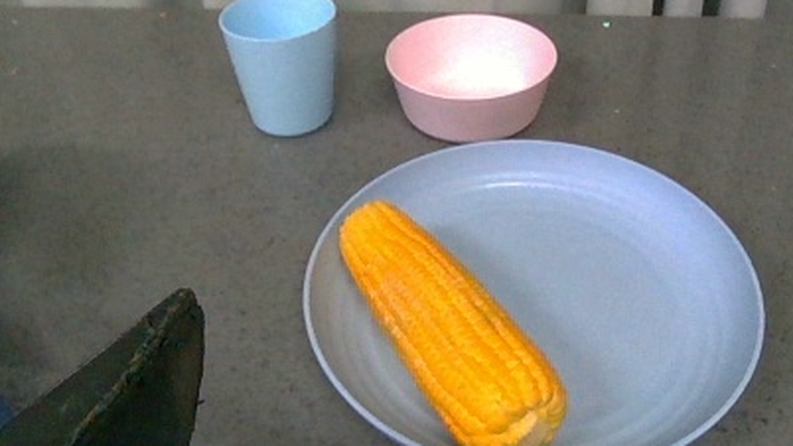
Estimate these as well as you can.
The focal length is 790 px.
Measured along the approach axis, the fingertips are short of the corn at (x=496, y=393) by 6 inches.
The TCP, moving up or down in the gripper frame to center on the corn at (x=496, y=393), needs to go 7 inches down.
